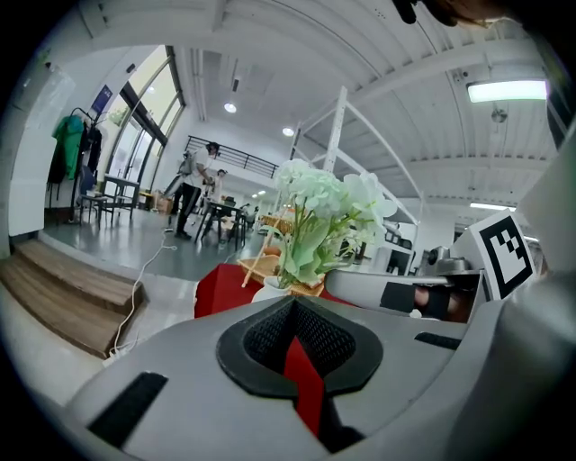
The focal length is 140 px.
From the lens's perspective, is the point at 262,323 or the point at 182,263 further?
the point at 182,263

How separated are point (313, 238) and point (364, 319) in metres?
0.083

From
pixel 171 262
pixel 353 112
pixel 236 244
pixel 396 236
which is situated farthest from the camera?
pixel 236 244

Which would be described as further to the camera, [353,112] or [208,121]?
[208,121]

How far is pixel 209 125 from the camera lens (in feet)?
14.129

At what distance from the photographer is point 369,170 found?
1427 millimetres

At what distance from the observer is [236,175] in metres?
5.076

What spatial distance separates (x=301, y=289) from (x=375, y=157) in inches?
55.66

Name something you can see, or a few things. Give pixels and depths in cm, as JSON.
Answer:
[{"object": "white vase", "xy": [269, 290], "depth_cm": 16.0}]

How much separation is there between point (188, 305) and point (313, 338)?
127.4cm

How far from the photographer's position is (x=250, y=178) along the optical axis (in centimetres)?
526.3

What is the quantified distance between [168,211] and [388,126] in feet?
17.588

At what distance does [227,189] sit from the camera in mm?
5050

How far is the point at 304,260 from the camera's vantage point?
0.439 feet

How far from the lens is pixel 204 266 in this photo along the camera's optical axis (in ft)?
4.330

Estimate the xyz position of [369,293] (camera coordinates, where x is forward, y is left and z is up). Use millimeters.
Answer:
(92, -61, -50)

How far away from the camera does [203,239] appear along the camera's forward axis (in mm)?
2186

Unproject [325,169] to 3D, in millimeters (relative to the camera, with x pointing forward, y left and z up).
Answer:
(666, -179, 312)
